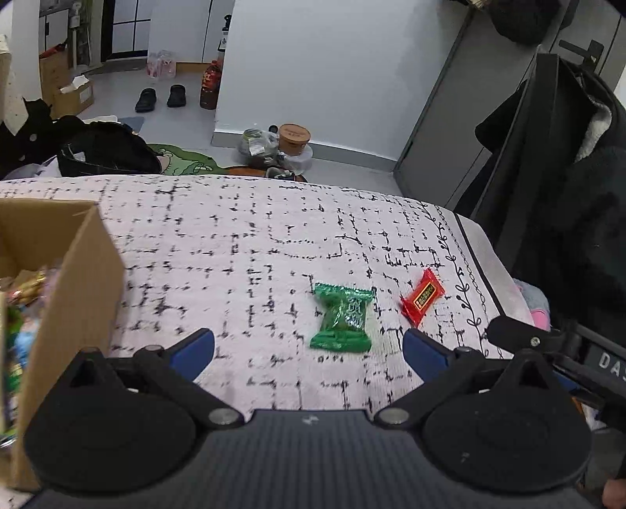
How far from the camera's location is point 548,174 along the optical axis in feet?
0.831

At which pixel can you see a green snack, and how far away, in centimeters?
(342, 316), 23.6 centimeters

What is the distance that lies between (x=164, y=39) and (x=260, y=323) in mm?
2457

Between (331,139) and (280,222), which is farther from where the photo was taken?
(331,139)

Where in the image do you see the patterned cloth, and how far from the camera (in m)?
(242, 243), 0.291 m

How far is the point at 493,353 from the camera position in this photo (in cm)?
26.6

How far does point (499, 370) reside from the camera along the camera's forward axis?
0.077m

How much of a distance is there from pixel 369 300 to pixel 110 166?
93.5 cm

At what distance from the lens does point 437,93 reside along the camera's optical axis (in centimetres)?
106.7

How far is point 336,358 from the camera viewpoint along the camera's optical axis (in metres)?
0.241

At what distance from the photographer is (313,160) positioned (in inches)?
51.68

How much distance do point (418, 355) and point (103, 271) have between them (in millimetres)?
214

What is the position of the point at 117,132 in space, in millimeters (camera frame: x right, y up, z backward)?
(-692, 466, -810)

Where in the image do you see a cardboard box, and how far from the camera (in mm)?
(74, 282), 140 mm

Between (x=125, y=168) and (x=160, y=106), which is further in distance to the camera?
(x=160, y=106)

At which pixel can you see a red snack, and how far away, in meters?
(422, 300), 0.278 meters

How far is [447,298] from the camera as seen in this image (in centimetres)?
30.6

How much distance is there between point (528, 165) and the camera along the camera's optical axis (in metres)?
0.272

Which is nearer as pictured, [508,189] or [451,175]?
[508,189]

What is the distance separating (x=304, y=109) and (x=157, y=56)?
1459 millimetres

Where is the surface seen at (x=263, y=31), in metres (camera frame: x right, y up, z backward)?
(-0.176, 0.883, -0.851)
